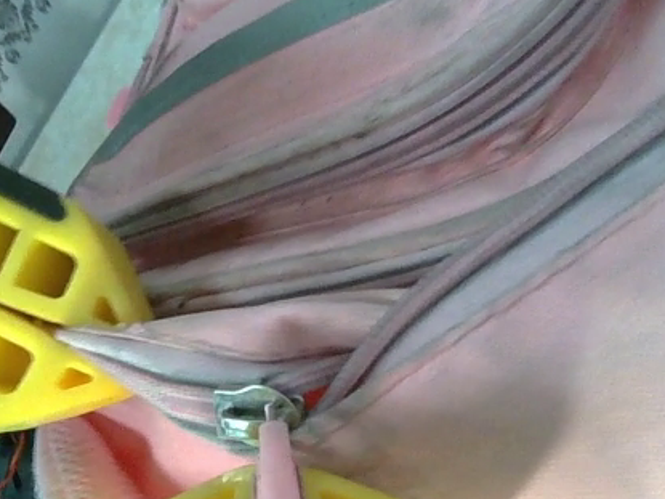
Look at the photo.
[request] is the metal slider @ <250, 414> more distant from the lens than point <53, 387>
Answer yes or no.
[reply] No.
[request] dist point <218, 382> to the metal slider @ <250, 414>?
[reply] Around 0.3 inches.
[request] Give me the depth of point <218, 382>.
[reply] Around 3.8 inches.
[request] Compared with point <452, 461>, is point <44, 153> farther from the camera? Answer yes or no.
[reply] Yes.
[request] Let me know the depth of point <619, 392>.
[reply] Around 3.5 inches.
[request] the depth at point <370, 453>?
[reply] Around 3.6 inches.
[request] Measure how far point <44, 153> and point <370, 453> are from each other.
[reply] Around 22.4 inches.
